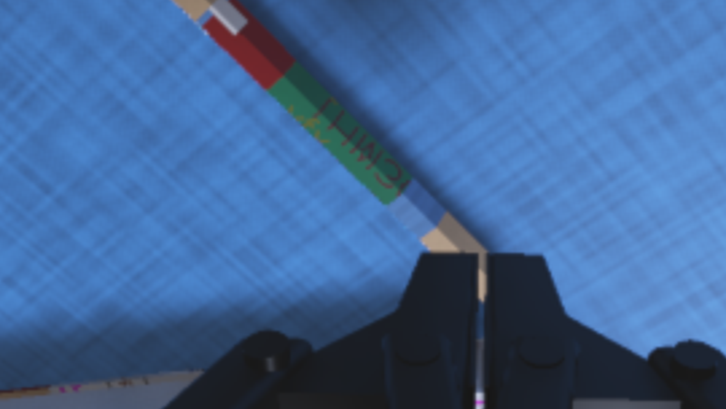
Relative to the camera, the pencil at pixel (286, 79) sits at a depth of 133mm.
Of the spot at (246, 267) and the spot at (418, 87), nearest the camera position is the spot at (418, 87).
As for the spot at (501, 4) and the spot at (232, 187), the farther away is the spot at (232, 187).
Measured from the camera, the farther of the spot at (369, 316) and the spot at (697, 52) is the spot at (369, 316).
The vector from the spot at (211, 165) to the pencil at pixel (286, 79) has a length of 25mm.
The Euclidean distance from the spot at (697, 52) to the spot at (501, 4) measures 29mm.
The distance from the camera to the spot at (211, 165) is 151mm.
